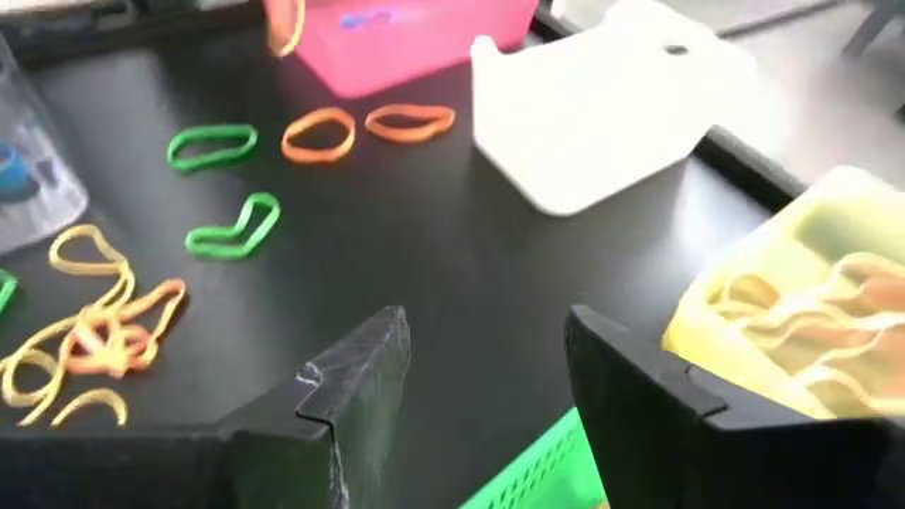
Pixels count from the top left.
Prompt: Along the approach direction, how far must the gripper still advance to reach the green basket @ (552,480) in centimetres?
Response: 8.4

Prompt: Left or right of the claw is the green basket?
Response: right

